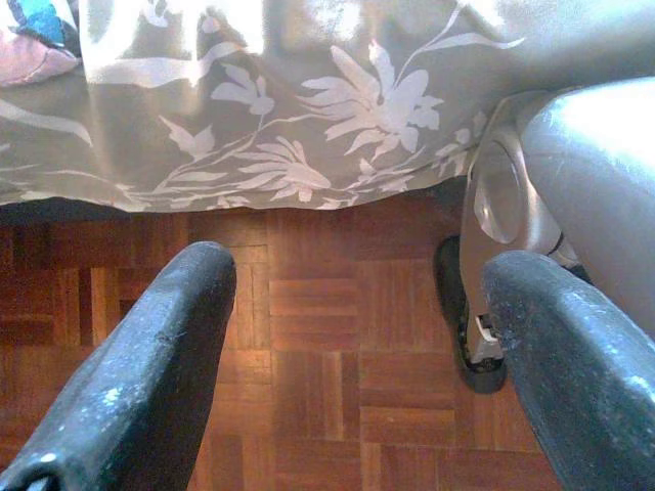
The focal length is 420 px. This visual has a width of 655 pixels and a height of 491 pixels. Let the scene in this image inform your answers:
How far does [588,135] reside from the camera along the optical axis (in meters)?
0.163

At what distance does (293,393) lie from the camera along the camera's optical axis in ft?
2.156

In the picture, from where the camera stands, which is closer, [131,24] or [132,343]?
[132,343]

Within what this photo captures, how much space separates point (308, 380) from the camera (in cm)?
65.1

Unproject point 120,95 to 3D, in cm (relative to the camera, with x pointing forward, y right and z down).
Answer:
(19.9, -10.1, -7.3)

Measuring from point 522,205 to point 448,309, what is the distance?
39.6 cm

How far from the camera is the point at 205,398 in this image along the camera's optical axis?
0.257ft

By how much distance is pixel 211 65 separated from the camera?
0.624 ft

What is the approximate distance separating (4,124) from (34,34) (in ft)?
0.248

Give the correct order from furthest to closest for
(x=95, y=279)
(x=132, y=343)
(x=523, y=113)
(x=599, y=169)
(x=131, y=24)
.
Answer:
1. (x=95, y=279)
2. (x=523, y=113)
3. (x=131, y=24)
4. (x=599, y=169)
5. (x=132, y=343)

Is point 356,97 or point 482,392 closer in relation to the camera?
point 356,97

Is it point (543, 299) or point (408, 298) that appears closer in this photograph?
point (543, 299)

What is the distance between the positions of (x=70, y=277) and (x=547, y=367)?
80.2 cm

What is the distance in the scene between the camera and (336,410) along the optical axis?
2.116 ft

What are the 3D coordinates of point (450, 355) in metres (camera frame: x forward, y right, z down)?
(0.614, 0.181, 0.163)

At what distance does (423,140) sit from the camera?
0.259m

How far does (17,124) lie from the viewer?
0.227m

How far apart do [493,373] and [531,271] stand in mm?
578

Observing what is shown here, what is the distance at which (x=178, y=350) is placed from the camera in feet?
0.209

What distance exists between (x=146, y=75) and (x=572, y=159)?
0.191m

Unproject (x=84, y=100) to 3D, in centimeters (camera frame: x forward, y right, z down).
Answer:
(21.3, -12.7, -7.6)

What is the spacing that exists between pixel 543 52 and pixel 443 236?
0.439 m

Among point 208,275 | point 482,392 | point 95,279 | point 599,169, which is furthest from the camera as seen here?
point 95,279
